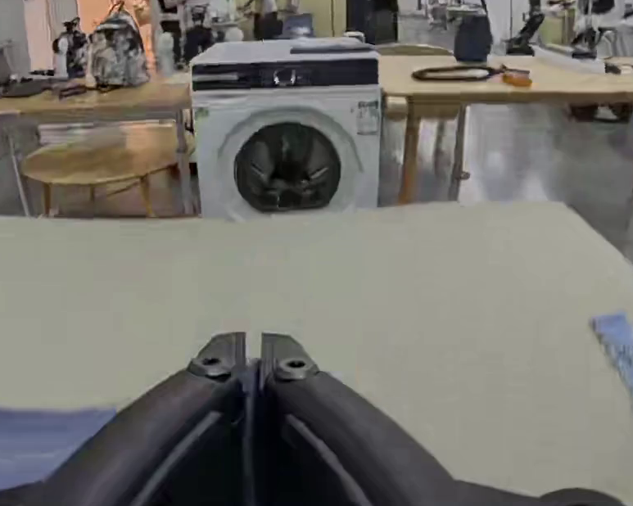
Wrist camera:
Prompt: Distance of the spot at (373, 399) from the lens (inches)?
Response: roughly 22.9 in

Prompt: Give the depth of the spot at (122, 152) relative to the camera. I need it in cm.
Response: roughly 182.9 cm

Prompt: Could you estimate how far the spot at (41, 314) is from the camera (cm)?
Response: roughly 69.6 cm

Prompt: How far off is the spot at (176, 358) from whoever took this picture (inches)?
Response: roughly 25.2 in

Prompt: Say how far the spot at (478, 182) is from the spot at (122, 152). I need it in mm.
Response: roughly 1982 mm

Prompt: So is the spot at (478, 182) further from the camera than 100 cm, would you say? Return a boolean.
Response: true

